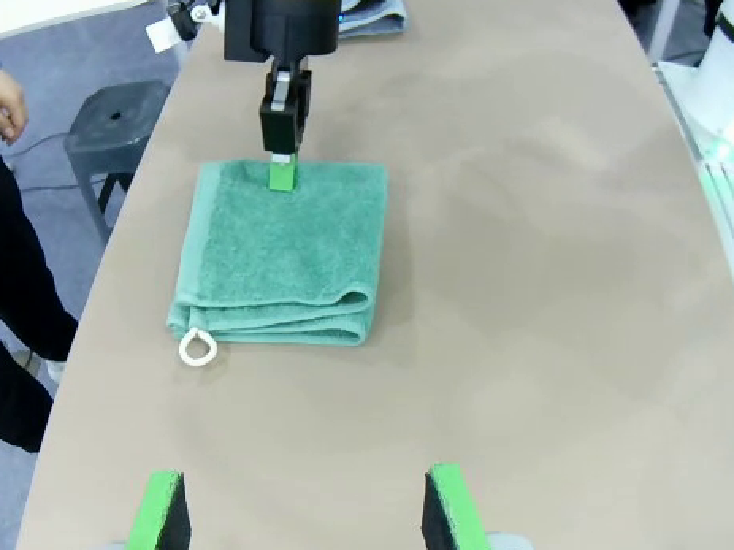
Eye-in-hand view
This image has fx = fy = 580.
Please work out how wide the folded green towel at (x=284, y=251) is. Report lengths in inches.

Just about 6.7 in.

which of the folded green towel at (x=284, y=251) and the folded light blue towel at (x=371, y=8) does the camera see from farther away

The more distant is the folded light blue towel.

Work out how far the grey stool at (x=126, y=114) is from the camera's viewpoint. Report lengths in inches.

53.9 in.

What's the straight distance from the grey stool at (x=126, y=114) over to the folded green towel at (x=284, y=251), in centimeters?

It comes to 112.0 cm.

